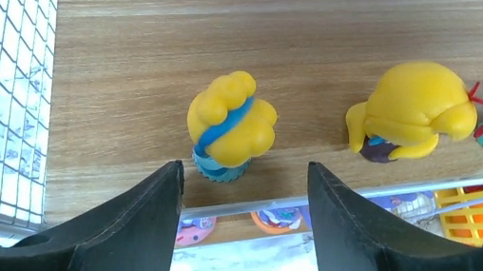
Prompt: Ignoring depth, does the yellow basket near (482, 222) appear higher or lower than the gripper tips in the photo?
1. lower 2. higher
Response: 1.

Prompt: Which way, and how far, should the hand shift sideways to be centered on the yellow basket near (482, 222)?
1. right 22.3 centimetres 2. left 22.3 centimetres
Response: 1.

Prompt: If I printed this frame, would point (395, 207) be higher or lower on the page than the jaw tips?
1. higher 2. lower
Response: 2.

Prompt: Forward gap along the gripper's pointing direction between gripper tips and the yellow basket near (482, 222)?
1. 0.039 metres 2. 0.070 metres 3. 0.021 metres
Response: 2.

